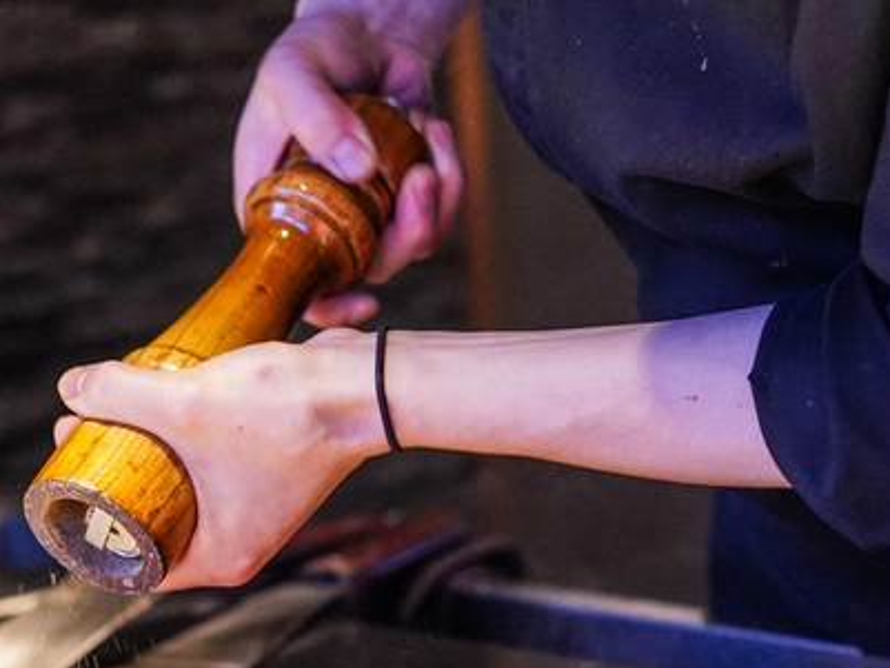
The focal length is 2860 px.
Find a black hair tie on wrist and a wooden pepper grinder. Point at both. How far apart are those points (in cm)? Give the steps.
Black hair tie on wrist: at (385, 391), depth: about 123.0 cm
Wooden pepper grinder: at (251, 300), depth: about 128.7 cm
Gap across the image: about 7.5 cm
Depth gap = 128.7 - 123.0 = 5.7 cm
Straight-line distance = sqrt(gap across the image^2 + depth gap^2) = sqrt(7.5^2 + 5.7^2) = 9.4 cm
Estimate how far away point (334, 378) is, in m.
1.234
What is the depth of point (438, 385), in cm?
122.4
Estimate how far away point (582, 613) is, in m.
1.589
